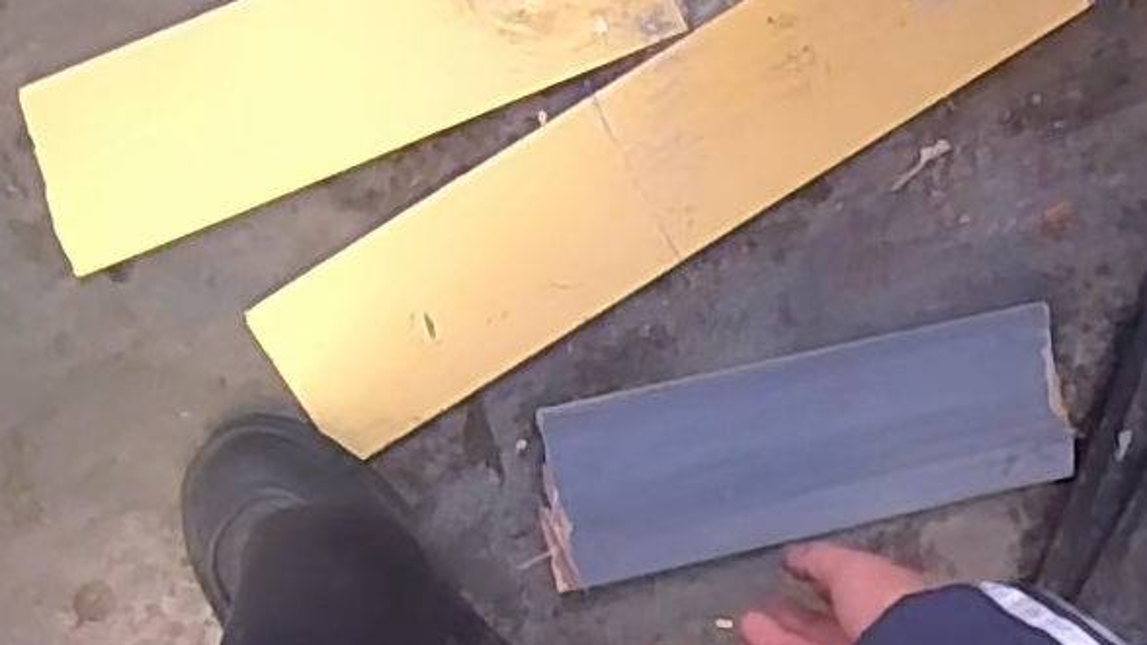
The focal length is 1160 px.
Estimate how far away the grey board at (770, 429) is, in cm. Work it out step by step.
Edge pixels: (544, 503), (1060, 391)
Physical size ≈ 25.0 cm
Size in pixels = √((1060 − 544)² + (503 − 391)²) = 528 px
Depth = focal length × physical size ÷ size in pixels = 1160 × 25.0 ÷ 528 = 54.9 cm
